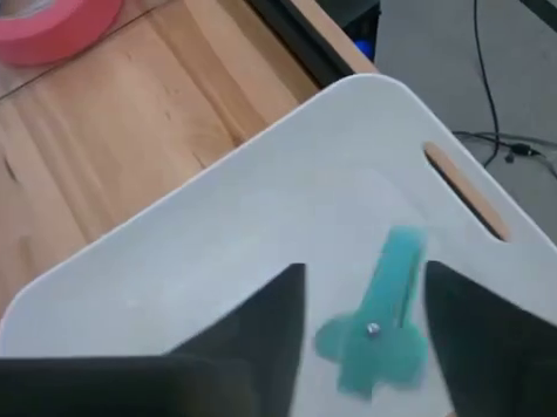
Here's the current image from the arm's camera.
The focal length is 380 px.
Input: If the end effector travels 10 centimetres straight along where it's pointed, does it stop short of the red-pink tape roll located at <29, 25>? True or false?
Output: true
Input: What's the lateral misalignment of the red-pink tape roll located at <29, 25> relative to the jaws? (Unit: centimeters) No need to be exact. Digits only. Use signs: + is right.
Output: -22
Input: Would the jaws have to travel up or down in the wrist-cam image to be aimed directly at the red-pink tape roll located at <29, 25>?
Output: up
